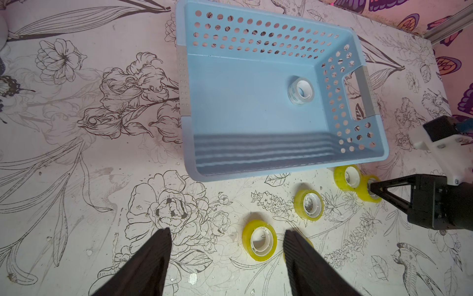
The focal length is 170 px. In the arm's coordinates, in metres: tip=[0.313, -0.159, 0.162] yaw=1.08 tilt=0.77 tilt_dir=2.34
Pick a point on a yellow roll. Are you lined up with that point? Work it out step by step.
Yellow roll: pixel (260, 239)
Spot straight below the gripper: (197, 211)
Error right in the image: about 0.096 m
Error up in the image: about -0.040 m
Image right, in the arm's axes = (cos(yaw), sin(yaw)) = (cos(1.08), sin(1.08)) = (0.471, 0.882)
Image up, in the arm's axes = (-sin(yaw), cos(yaw)) = (-0.882, 0.471)
Move = error right * image right + error up * image up = 0.096 * (0.471, 0.882) + (-0.040) * (-0.882, 0.471) = (0.080, 0.066) m
Target = tip + move = (0.313, -0.159) + (0.080, 0.066) = (0.393, -0.093) m
Distance to move = sqrt(0.080^2 + 0.066^2) = 0.104 m
Lined up (within 0.02 m)? 0.104 >= 0.02, so no
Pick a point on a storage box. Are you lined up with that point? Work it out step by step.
Storage box: pixel (255, 38)
Spot straight below the gripper: (197, 211)
Error right in the image: about 0.073 m
Error up in the image: about 0.245 m
Image right, in the arm's axes = (cos(yaw), sin(yaw)) = (cos(1.08), sin(1.08)) = (0.471, 0.882)
Image up, in the arm's axes = (-sin(yaw), cos(yaw)) = (-0.882, 0.471)
Move = error right * image right + error up * image up = 0.073 * (0.471, 0.882) + 0.245 * (-0.882, 0.471) = (-0.182, 0.180) m
Target = tip + move = (0.313, -0.159) + (-0.182, 0.180) = (0.131, 0.021) m
Distance to move = sqrt((-0.182)^2 + 0.180^2) = 0.256 m
Lined up (within 0.02 m)? 0.256 >= 0.02, so no
